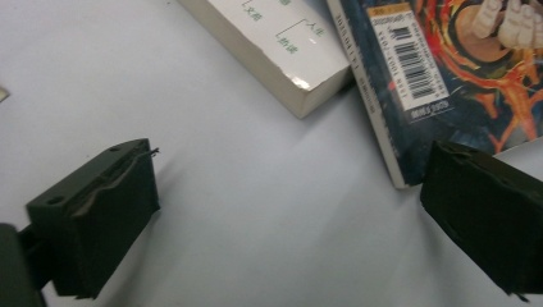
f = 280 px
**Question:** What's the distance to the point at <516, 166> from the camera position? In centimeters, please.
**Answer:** About 11.0cm from the camera.

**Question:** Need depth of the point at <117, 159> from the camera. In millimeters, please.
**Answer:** 71mm, roughly.

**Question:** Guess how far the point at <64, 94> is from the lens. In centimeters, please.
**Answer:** About 11.1cm.

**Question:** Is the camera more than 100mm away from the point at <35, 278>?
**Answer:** No

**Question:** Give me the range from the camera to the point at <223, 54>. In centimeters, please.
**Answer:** 12.3cm from the camera.

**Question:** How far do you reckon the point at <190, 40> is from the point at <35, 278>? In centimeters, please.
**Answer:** Roughly 10.5cm in a straight line.

